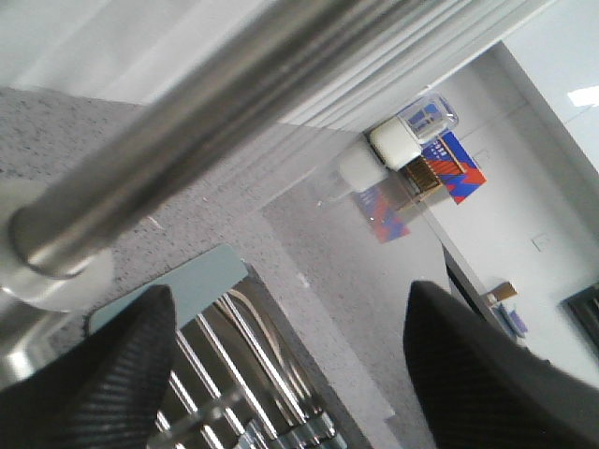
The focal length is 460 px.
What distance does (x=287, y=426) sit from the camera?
0.404 metres

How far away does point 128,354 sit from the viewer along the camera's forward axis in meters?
0.087

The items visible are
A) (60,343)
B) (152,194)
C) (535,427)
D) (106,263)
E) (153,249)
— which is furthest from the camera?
(153,249)

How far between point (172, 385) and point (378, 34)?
0.271 m

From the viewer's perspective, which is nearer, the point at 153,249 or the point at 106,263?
the point at 106,263

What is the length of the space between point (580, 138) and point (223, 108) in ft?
8.135

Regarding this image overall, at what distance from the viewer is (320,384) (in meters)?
0.432

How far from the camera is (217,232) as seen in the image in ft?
1.360

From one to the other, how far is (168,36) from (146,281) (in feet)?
0.617

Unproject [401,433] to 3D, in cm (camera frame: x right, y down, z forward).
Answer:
(12.7, 24.3, 50.3)

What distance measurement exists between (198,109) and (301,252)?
1.541 ft

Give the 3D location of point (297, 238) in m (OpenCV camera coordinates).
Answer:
(0.017, 0.039, 0.581)

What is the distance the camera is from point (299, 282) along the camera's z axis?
0.504 meters

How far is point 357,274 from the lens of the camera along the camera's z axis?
2.338 ft

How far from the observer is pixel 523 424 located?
6.5 centimetres

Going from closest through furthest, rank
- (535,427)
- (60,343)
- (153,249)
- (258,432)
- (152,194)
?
1. (535,427)
2. (152,194)
3. (60,343)
4. (153,249)
5. (258,432)

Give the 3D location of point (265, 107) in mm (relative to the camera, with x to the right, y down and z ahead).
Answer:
(-4, -24, 107)

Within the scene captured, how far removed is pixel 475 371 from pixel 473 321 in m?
0.016

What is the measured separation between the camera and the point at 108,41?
32.3cm

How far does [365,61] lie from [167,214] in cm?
55.3

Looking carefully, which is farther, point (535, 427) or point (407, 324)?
point (407, 324)

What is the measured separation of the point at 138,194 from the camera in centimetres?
11.7

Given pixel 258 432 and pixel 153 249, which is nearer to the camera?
pixel 153 249
